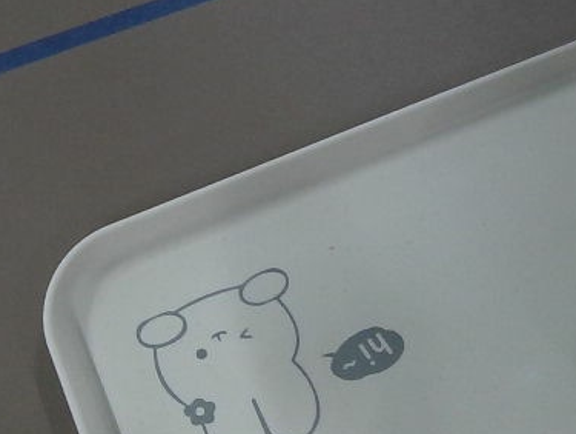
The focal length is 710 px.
Which is further into the scene, point (x=544, y=51) or point (x=200, y=262)? Reply in plain English. I'd go with point (x=544, y=51).
How far is point (x=112, y=176) from me, looking through this camera? Reply in plain English. Point (x=112, y=176) sits about 28.3 centimetres away.
Need the closer of point (x=86, y=242) and point (x=372, y=11) to the camera. Reply in plain English. Point (x=86, y=242), I think.
